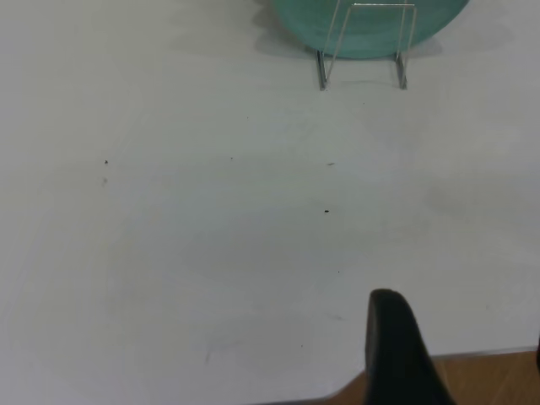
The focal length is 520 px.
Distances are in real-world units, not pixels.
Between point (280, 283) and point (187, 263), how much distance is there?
0.270ft

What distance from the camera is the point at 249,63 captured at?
54.7 centimetres

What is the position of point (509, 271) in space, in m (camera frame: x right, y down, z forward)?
(0.201, 0.054, 0.450)

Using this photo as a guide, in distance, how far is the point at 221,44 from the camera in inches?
21.99

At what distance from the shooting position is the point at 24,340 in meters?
0.42

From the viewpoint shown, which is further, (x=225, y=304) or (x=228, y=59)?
(x=228, y=59)

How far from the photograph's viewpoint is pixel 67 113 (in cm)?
51.5

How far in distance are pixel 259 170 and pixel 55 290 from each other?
0.21m

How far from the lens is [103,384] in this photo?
0.40 metres

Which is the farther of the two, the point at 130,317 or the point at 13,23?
the point at 13,23

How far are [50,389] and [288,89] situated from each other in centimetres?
34.8

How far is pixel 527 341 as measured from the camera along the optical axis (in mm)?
422

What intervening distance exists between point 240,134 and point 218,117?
1.18 inches

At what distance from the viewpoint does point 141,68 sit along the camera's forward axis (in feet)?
1.78

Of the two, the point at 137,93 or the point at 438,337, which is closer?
the point at 438,337

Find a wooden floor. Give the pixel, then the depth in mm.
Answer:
(489,380), 408 mm

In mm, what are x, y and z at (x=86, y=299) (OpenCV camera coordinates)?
(-157, 75, 432)

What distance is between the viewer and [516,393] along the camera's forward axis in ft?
1.32
